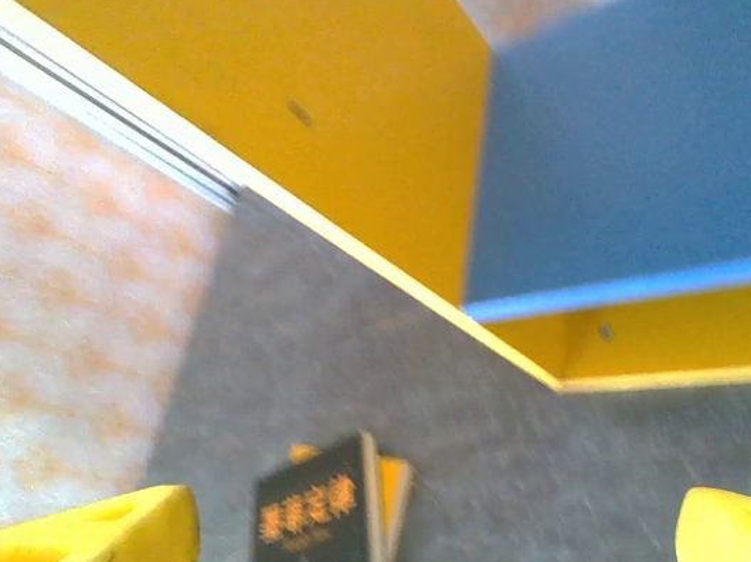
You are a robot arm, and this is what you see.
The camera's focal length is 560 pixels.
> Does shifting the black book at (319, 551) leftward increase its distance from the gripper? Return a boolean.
True
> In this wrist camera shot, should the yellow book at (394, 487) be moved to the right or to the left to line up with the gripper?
Right.
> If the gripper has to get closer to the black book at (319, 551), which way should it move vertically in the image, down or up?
Down.
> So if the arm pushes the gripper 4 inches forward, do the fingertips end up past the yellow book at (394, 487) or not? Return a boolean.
False
